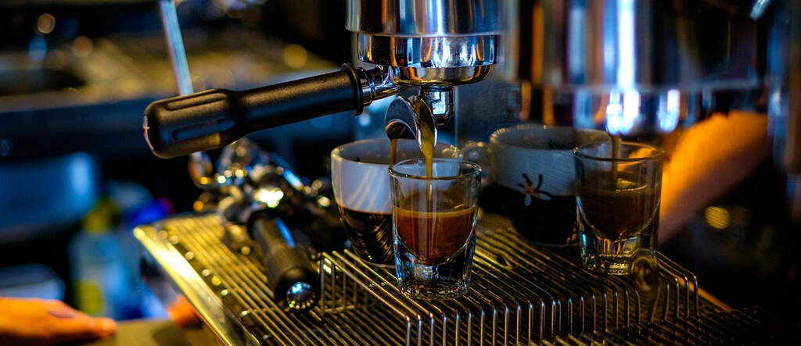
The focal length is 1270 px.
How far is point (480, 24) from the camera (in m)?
0.60
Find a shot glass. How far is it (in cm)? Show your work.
Position in the image: (434, 227)
Endpoints: (432, 299), (436, 158)
Size in the image = √((436 - 432)² + (299 - 158)²) = 141 px
Real size ≈ 7.1 cm
Distance from the camera = focal length × real size / size in the image = 1270 × 7.1 / 141 = 64.0 cm
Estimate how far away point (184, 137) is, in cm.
59.9
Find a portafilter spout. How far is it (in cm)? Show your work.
Position in the image: (420, 112)
Endpoints: (385, 129), (453, 98)
Size in the image = √((453 - 385)² + (129 - 98)²) = 75 px
Real size ≈ 3.8 cm
Distance from the camera = focal length × real size / size in the image = 1270 × 3.8 / 75 = 64.3 cm
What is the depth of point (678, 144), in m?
0.66
